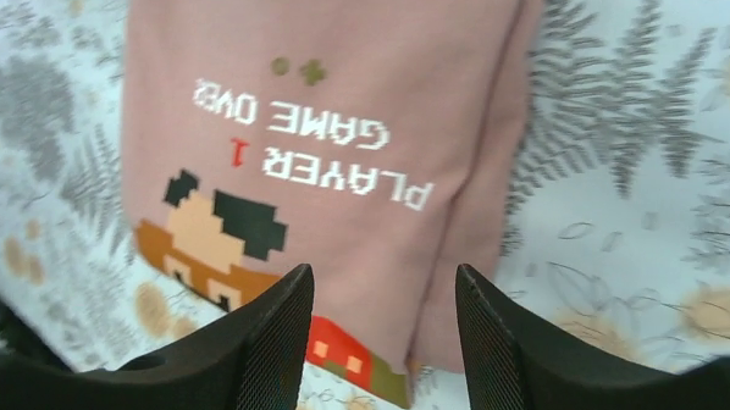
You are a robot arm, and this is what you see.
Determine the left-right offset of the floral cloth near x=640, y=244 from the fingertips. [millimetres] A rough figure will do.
right 94
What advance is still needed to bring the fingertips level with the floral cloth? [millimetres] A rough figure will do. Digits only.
23
